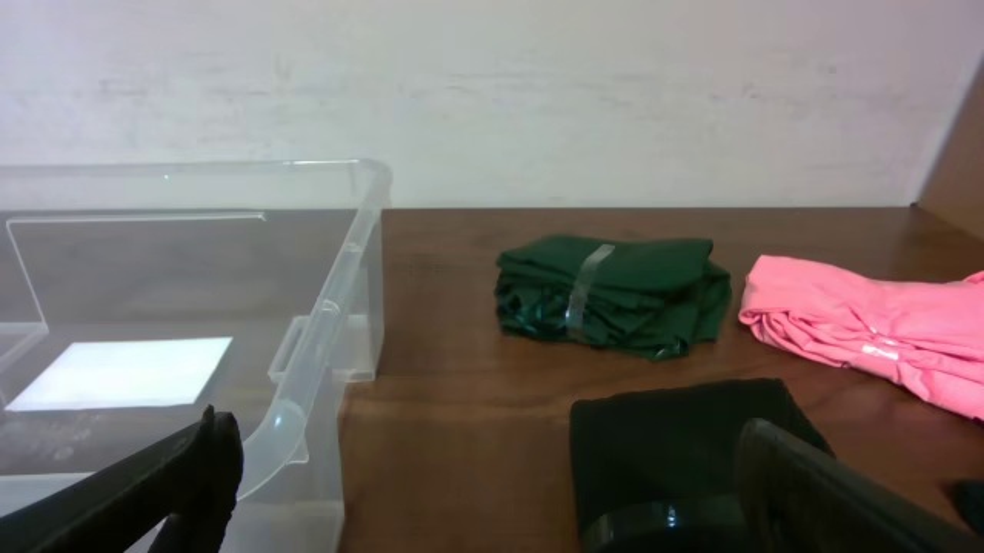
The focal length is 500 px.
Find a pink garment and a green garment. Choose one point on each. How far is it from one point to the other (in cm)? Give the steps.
Pink garment: pixel (894, 329), depth ≈ 34.4 cm
Green garment: pixel (661, 289), depth ≈ 36.7 cm
Difference across the image ≈ 15.7 cm
Depth difference = 36.7 - 34.4 = 2.3 cm
Straight-line distance = sqrt(difference across the image^2 + depth difference^2) = sqrt(15.7^2 + 2.3^2) = 15.9 cm
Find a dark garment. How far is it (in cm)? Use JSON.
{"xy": [654, 438], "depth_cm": 25.4}
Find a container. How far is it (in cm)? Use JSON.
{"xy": [226, 251], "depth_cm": 37.2}
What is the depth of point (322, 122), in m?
0.575
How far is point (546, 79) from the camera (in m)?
0.551
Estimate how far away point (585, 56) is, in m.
0.539
